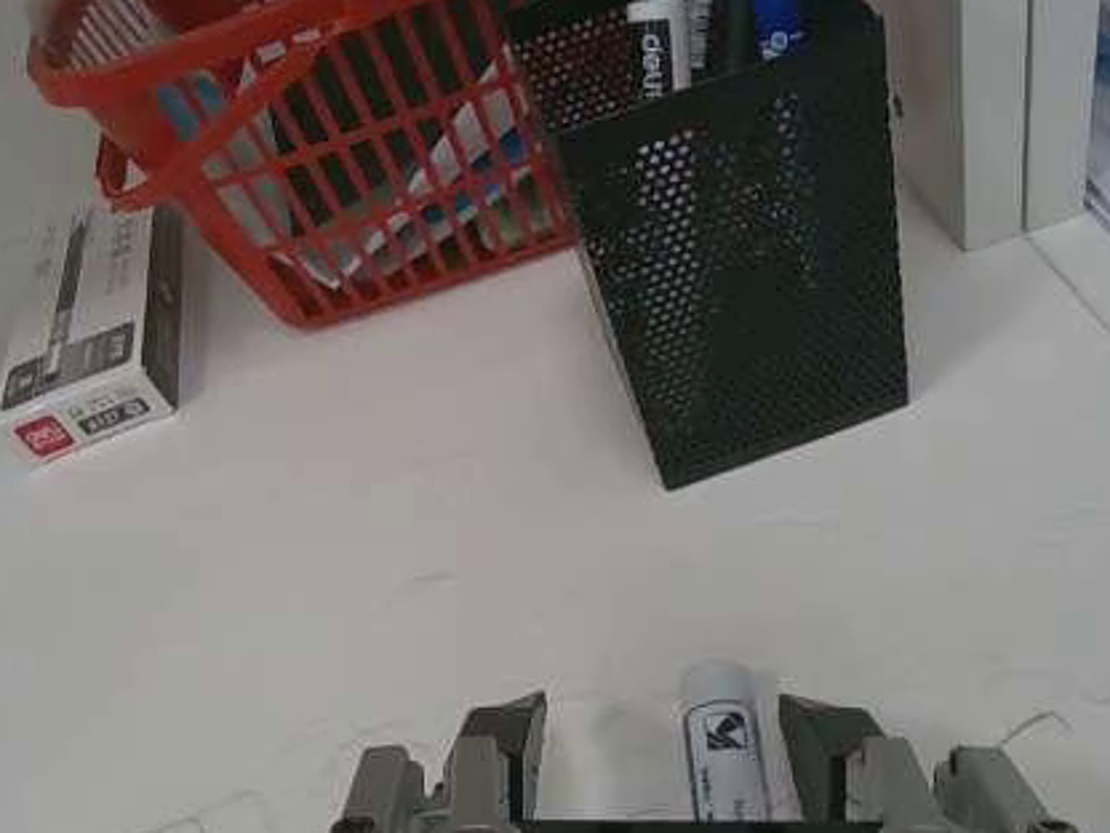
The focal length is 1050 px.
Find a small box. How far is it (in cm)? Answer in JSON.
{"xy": [100, 332], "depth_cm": 38.2}
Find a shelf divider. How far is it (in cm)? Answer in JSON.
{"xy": [996, 30], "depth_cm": 27.3}
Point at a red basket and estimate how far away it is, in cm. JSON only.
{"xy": [308, 86], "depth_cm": 30.6}
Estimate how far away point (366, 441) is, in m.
0.337
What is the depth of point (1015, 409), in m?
0.278
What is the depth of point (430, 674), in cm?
26.9
